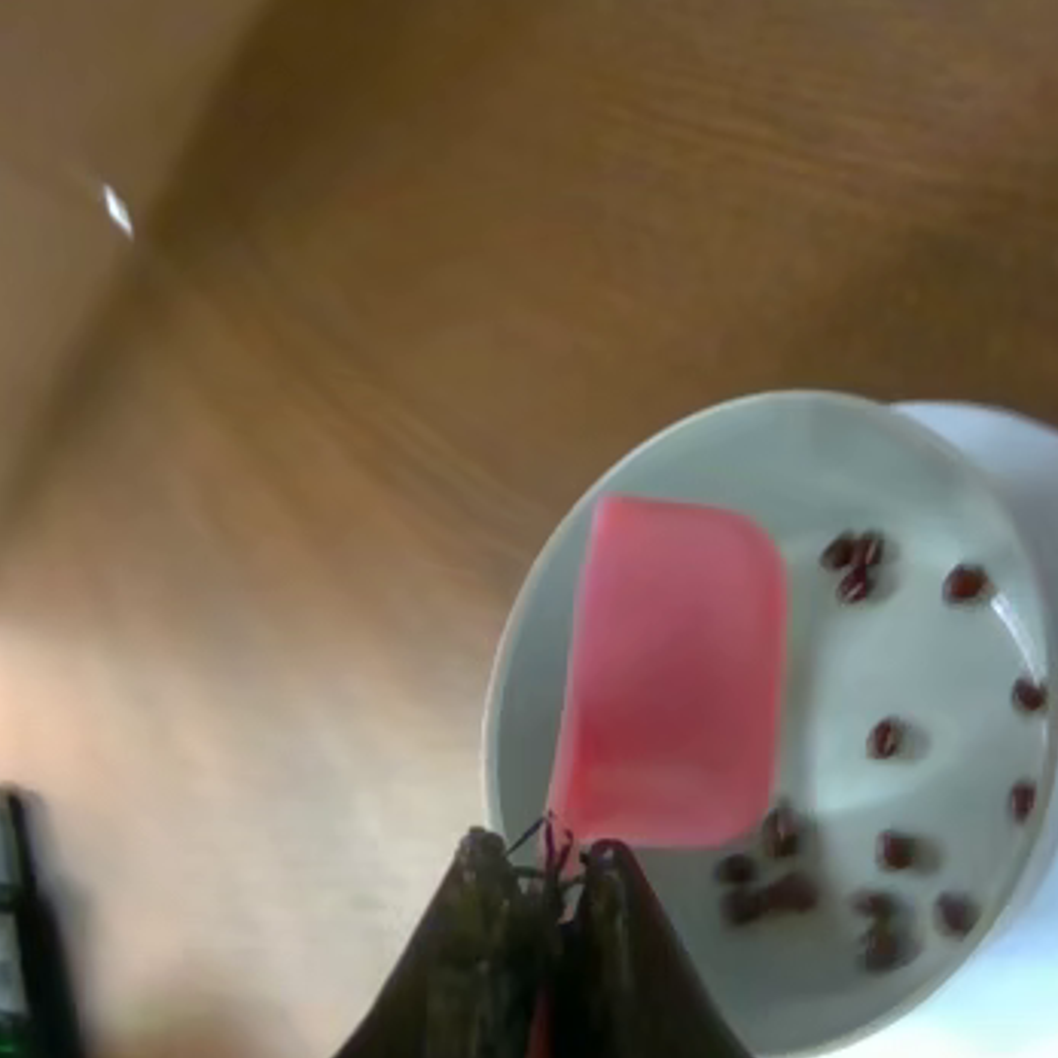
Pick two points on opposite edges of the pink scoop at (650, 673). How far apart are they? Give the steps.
Actual size ≈ 2.4 cm
Edge pixels: (570, 663), (778, 691)
Size in pixels = √((778 − 570)² + (691 − 663)²) = 210 px
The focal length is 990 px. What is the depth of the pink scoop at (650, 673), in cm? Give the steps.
Distance from the camera = focal length × actual size / size in pixels = 990 × 2.4 / 210 = 11.3 cm
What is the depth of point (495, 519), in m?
0.381
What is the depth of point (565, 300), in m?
0.396
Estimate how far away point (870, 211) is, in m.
0.304
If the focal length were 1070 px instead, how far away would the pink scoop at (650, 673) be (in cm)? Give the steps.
Distance from the camera = focal length × actual size / size in pixels = 1070 × 2.4 / 210 = 12.2 cm
